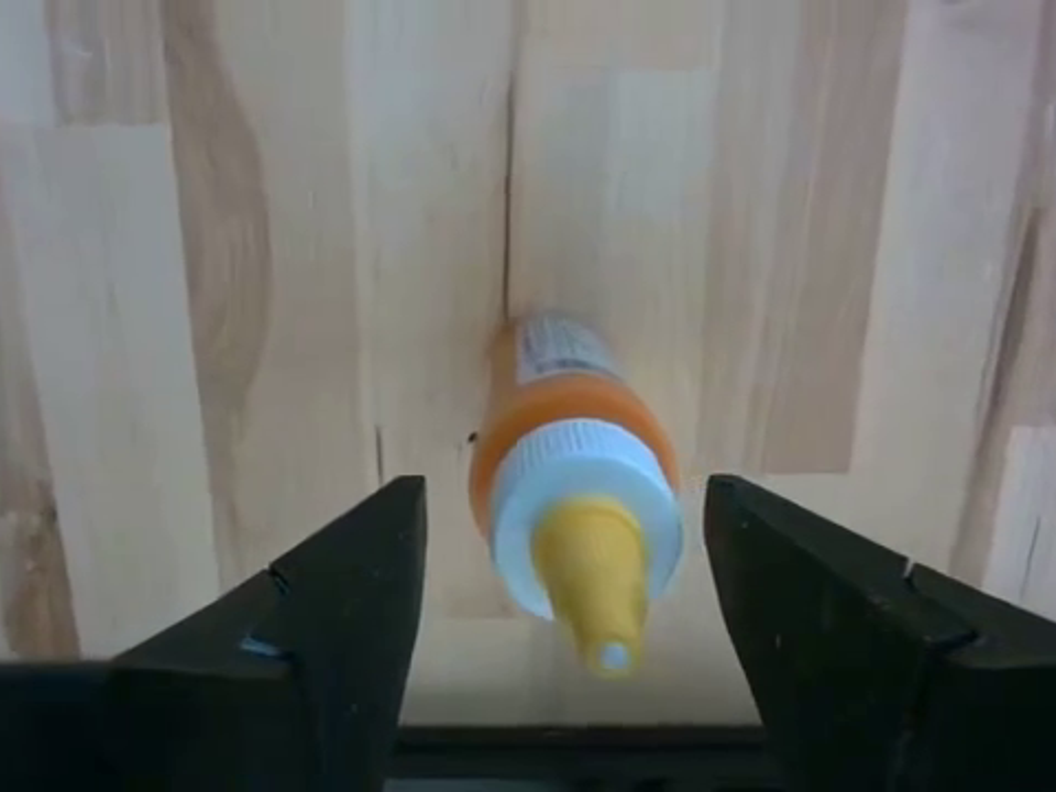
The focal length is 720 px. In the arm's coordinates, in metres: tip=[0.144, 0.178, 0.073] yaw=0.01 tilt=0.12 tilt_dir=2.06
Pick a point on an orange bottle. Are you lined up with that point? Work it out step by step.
Orange bottle: at (562, 476)
Going straight down, the gripper lands at: (584, 515)
Error right in the image ≈ -0.004 m
Error up in the image ≈ 0.009 m
Image right, in the arm's axes = (cos(yaw), sin(yaw)) = (cos(0.01), sin(0.01)) = (1.000, 0.010)
Image up, in the arm's axes = (-sin(yaw), cos(yaw)) = (-0.010, 1.000)
Move = error right × image right + error up × image up = -0.004 × (1.000, 0.010) + 0.009 × (-0.010, 1.000) = (-0.004, 0.009) m
Goal = tip + move = (0.144, 0.178) + (-0.004, 0.009) = (0.140, 0.187) m
Length of the move = √((-0.004)² + 0.009²) = 0.010 m
Lined up (within 0.02 m)? 0.010 < 0.02, so yes
